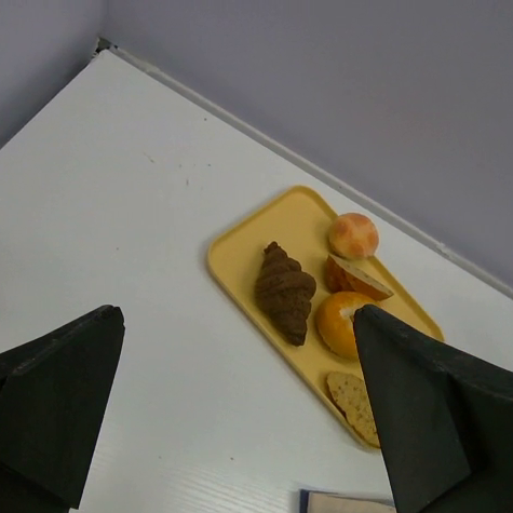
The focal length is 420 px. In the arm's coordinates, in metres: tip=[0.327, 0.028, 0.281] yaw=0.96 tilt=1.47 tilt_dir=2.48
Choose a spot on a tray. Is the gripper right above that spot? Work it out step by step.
Tray: pixel (241, 254)
Spot straight below the gripper: (111, 440)
Offset right in the image ≈ 0.110 m
Offset up in the image ≈ 0.213 m
Image right, in the arm's axes = (cos(yaw), sin(yaw)) = (cos(0.96), sin(0.96)) = (0.574, 0.819)
Image up, in the arm's axes = (-sin(yaw), cos(yaw)) = (-0.819, 0.574)
Move = offset right × image right + offset up × image up = 0.110 × (0.574, 0.819) + 0.213 × (-0.819, 0.574) = (-0.111, 0.212) m
Target = tip + move = (0.327, 0.028) + (-0.111, 0.212) = (0.216, 0.240) m
Length of the move = √((-0.111)² + 0.212²) = 0.239 m
Lined up (within 0.02 m)? 0.239 ≥ 0.02, so no
